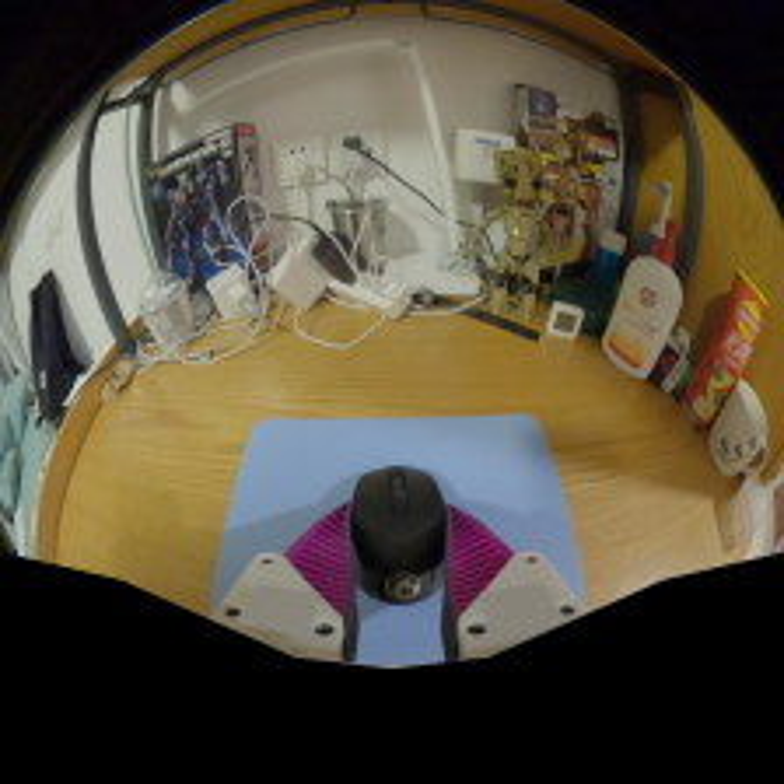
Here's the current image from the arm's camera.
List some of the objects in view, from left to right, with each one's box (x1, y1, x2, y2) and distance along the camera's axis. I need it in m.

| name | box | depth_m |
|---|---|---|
| white cable | [136, 318, 266, 371] | 0.345 |
| model kit box | [147, 122, 262, 290] | 0.358 |
| white power adapter | [206, 266, 256, 318] | 0.383 |
| blue mouse pad | [210, 416, 584, 665] | 0.226 |
| white power adapter | [270, 234, 332, 312] | 0.368 |
| metal mesh pen holder | [326, 200, 388, 266] | 0.367 |
| white power strip | [329, 280, 413, 318] | 0.355 |
| gold robot figurine | [469, 147, 542, 290] | 0.290 |
| small white digital thermometer | [546, 301, 584, 340] | 0.337 |

